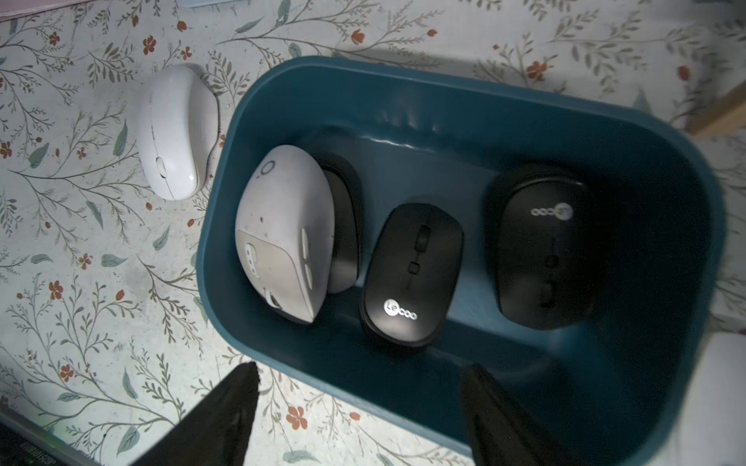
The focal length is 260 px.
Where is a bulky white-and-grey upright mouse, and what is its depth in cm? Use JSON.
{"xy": [283, 235], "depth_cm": 13.8}
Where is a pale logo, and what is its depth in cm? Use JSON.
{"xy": [392, 308], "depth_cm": 16.5}
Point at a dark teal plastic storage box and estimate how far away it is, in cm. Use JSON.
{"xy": [403, 77], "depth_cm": 13.4}
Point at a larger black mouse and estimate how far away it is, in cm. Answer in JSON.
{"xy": [544, 247], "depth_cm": 14.9}
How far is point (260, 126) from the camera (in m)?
0.167
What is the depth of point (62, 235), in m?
0.266
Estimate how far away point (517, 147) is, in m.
0.157
